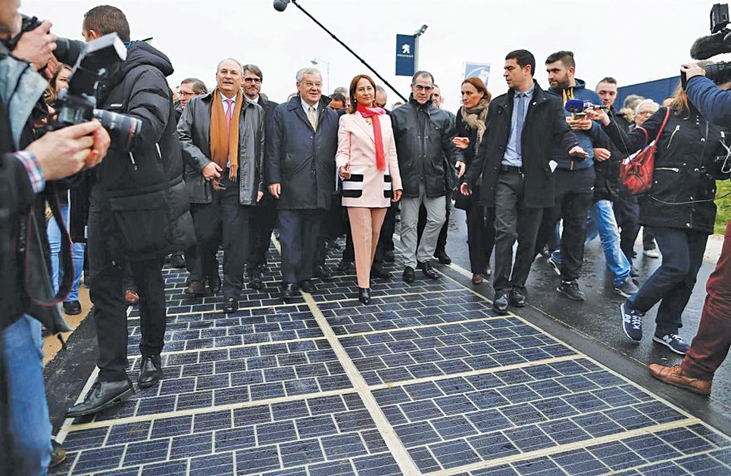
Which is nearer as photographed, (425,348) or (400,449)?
(400,449)

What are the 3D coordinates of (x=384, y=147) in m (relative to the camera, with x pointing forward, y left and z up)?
(5.61, -0.20, 0.97)

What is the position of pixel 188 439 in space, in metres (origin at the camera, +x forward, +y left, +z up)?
(2.84, 0.97, -1.10)

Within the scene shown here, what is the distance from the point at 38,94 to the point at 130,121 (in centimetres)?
59

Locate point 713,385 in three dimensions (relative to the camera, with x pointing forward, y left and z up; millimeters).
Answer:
(3619, -2414, -1021)

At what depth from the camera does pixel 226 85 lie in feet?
16.7

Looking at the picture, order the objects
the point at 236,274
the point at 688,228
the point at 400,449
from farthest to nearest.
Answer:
the point at 236,274 → the point at 688,228 → the point at 400,449

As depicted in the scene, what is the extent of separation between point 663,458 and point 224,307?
3.72 meters

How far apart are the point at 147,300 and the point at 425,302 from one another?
2827mm

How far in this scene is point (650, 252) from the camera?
758cm

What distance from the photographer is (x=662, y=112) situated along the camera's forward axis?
414cm

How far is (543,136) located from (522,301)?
164cm

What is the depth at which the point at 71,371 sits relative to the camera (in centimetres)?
371

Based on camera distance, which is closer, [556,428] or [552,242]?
[556,428]

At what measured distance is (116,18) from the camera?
3.11 metres

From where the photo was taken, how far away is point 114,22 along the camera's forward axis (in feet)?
10.2

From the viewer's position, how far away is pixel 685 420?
309 cm

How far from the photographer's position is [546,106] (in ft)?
16.7

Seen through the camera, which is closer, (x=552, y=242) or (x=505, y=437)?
(x=505, y=437)

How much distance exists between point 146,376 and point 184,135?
2.52m

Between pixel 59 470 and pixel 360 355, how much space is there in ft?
6.78

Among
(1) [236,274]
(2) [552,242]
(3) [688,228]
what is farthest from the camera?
(2) [552,242]

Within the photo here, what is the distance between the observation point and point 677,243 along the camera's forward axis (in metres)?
3.96
